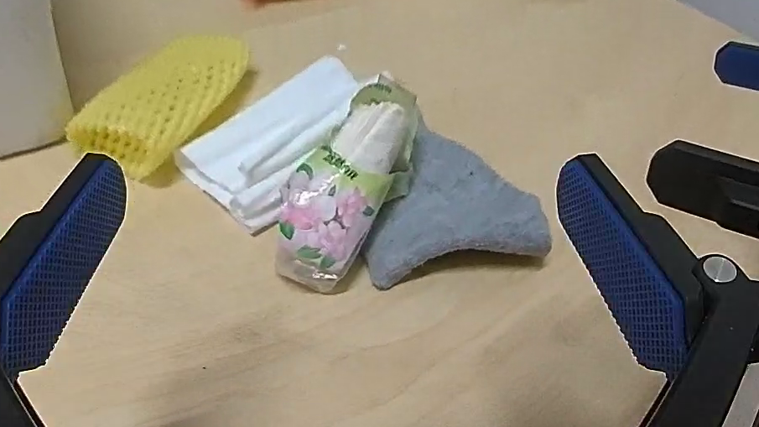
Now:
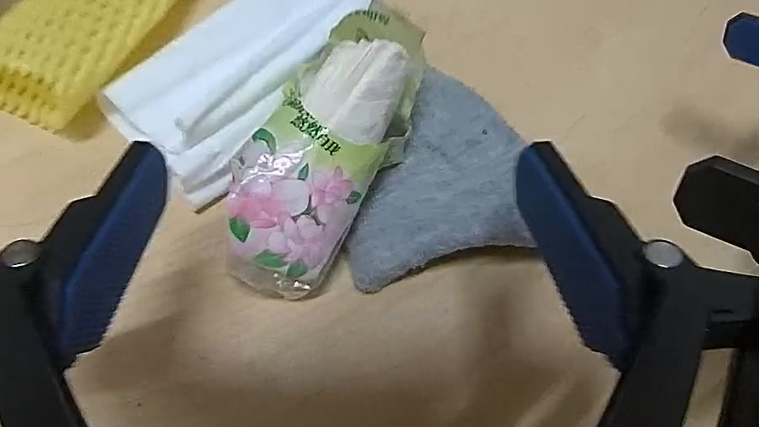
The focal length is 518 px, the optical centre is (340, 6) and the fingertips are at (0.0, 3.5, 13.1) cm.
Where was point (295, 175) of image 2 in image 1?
[326, 193]
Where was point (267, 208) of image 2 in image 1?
[306, 215]
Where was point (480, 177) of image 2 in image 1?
[467, 203]
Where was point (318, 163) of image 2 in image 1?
[342, 184]
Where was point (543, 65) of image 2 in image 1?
[528, 129]
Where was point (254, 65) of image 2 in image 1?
[296, 130]
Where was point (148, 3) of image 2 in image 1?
[212, 88]
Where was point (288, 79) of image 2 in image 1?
[321, 140]
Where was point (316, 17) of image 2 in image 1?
[342, 97]
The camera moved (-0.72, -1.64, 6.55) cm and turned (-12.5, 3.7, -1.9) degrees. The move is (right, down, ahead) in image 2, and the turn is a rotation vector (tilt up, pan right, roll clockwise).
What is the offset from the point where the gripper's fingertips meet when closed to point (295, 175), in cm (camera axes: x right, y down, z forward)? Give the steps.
Match in image 1: (326, 193)
Lens distortion: small
With the camera's turn undone = (326, 193) rotated by (12.5, -3.7, 1.9) degrees = (290, 72)
Shift in y = 72 - 175 = -103 px
Pixels from centre = 72 - 6 = 66 px
Depth = (focal length * move down - pixels from centre * move ahead) / shift = (518 * (-1.64) - 66 * 6.55) / (-103) = (-849.52 - 432.3) / (-103) = -1281.82 / (-103) = 12.4 cm
Right of the camera: about -1.1 cm
Down from the camera: about 4.2 cm
Offset = (right, down, depth) - fingertips = (-1.1, 4.2, 12.4) - (0.0, 3.5, 13.1) = (-1.1, 0.7, -0.7) cm
Would closing now pinch that exact spot? yes
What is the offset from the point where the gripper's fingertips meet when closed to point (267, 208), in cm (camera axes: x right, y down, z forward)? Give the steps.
Match in image 1: (306, 215)
Lens distortion: small
With the camera's turn undone = (306, 215) rotated by (12.5, -3.7, 1.9) degrees = (270, 92)
Shift in y = 92 - 208 = -116 px
Pixels from centre = 92 - 6 = 86 px
Depth = (focal length * move down - pixels from centre * move ahead) / shift = (518 * (-1.64) - 86 * 6.55) / (-116) = (-849.52 - 563.3) / (-116) = -1412.82 / (-116) = 12.2 cm
Right of the camera: about -1.8 cm
Down from the camera: about 5.1 cm
Offset = (right, down, depth) - fingertips = (-1.8, 5.1, 12.2) - (0.0, 3.5, 13.1) = (-1.8, 1.6, -0.9) cm
Would closing now pinch that exact spot? maybe
